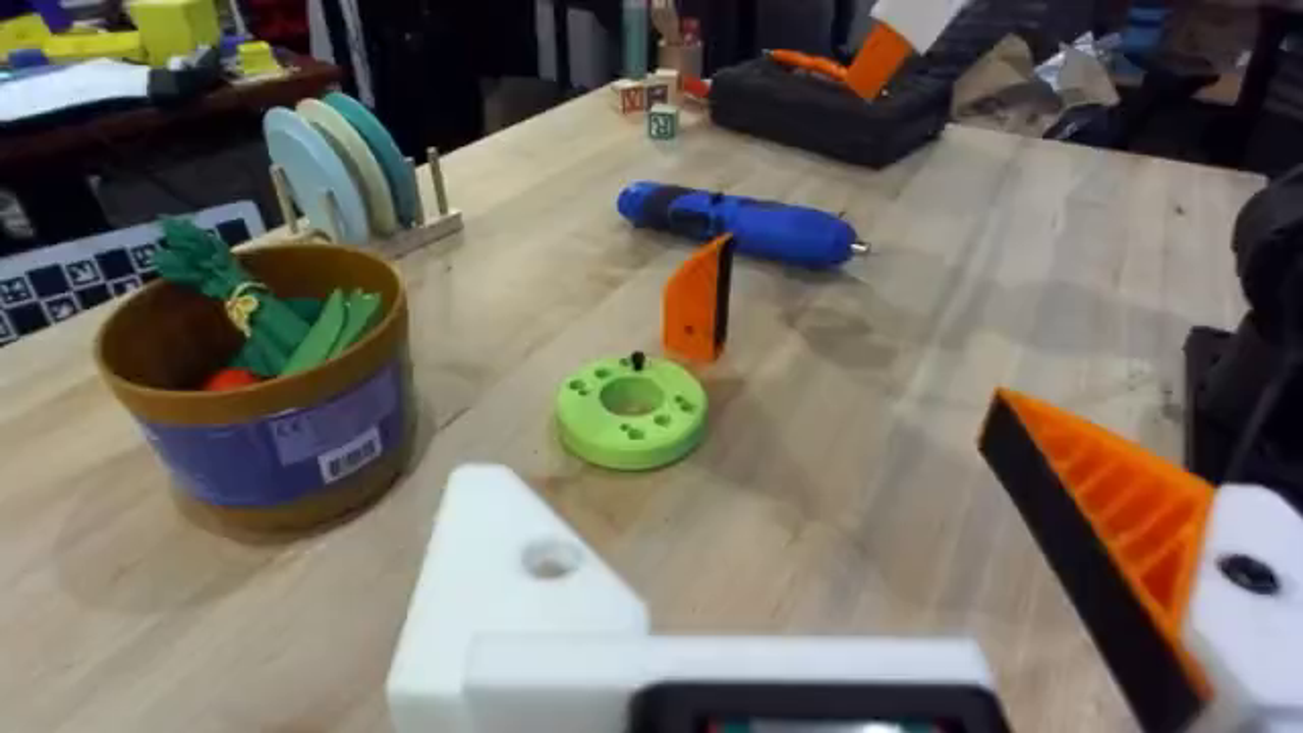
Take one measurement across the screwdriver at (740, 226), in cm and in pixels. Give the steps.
True span ~ 4.0 cm
Endpoints: (736, 248), (747, 198)
Span in the image = sqrt((747 - 736)**2 + (248 - 198)**2) = 51 px
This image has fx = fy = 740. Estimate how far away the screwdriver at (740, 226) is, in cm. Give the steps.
Depth = focal length * true span / span in the image = 740 * 4.0 / 51 = 58.0 cm
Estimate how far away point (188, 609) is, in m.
0.34
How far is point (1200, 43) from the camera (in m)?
1.60
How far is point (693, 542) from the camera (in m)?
0.37
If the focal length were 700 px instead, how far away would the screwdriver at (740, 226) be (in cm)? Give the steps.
Depth = focal length * true span / span in the image = 700 * 4.0 / 51 = 54.9 cm
